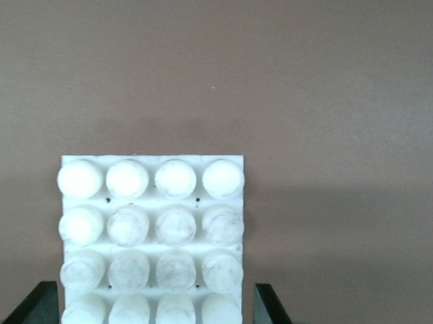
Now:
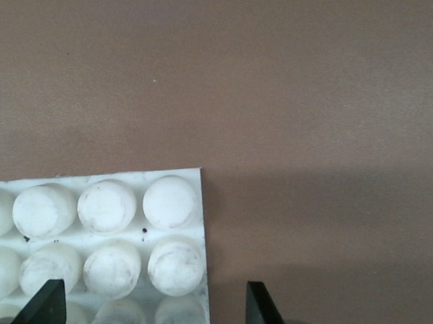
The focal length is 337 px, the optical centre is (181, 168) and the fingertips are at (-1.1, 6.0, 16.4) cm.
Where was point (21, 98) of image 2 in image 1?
[109, 93]
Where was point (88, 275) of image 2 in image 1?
[159, 228]
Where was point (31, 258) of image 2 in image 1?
[118, 213]
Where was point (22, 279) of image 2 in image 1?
[110, 228]
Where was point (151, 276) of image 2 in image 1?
[205, 231]
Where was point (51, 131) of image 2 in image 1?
[131, 120]
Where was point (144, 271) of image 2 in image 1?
[199, 228]
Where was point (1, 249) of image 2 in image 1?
[90, 206]
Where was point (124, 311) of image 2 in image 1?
[183, 256]
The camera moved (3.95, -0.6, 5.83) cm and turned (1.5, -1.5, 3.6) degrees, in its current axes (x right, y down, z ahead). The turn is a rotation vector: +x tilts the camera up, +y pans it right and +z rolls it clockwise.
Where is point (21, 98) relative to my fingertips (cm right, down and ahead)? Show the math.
Same point in image 1: (109, 93)
Lens distortion: small
With the camera's turn undone = (109, 93) rotated by (-1.5, 1.5, -3.6) degrees = (114, 107)
Disparity in x = 114 − 21 = 93 px
Pixels from centre = 114 − 181 = -67 px
Depth = (focal length × move right − pixels from centre × move ahead) / disparity = (337 × 3.95 − (-67) × 5.83) / 93 = (1331.15 − (-390.61)) / 93 = 1721.76 / 93 = 18.5 cm
Right of the camera = (x − centre x) × depth / focal length = (21 − 181) × 18.5 / 337 = -8.8 cm
Down from the camera = (y − centre y) × depth / focal length = (98 − 168) × 18.5 / 337 = -3.8 cm
Offset = (right, down, depth) − fingertips = (-8.8, -3.8, 18.5) − (-1.1, 6.0, 16.4) = (-7.7, -9.8, 2.1) cm
Would closing now pinch that exact spot? no
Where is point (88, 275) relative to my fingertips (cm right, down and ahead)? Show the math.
Same point in image 1: (159, 228)
Lens distortion: small
With the camera's turn undone = (159, 228) rotated by (-1.5, 1.5, -3.6) degrees = (172, 238)
Disparity in x = 172 − 88 = 84 px
Pixels from centre = 172 − 181 = -9 px
Depth = (focal length × move right − pixels from centre × move ahead) / disparity = (337 × 3.95 − (-9) × 5.83) / 84 = (1331.15 − (-52.47)) / 84 = 1383.62 / 84 = 16.5 cm
Right of the camera = (x − centre x) × depth / focal length = (88 − 181) × 16.5 / 337 = -4.6 cm
Down from the camera = (y − centre y) × depth / focal length = (275 − 168) × 16.5 / 337 = 5.2 cm
Offset = (right, down, depth) − fingertips = (-4.6, 5.2, 16.5) − (-1.1, 6.0, 16.4) = (-3.5, -0.8, 0.1) cm
Would closing now pinch that exact spot? maybe
